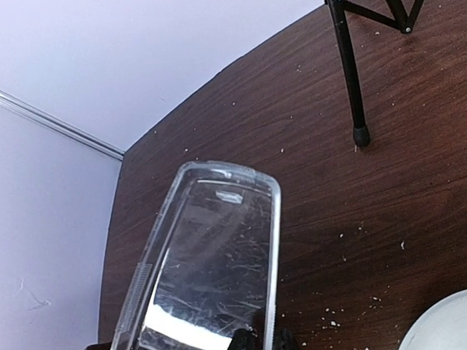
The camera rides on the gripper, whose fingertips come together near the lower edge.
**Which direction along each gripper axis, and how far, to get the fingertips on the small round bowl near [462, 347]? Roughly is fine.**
Right 6 in / down 4 in / forward 1 in

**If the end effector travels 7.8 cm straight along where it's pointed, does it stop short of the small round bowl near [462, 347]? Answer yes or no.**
No

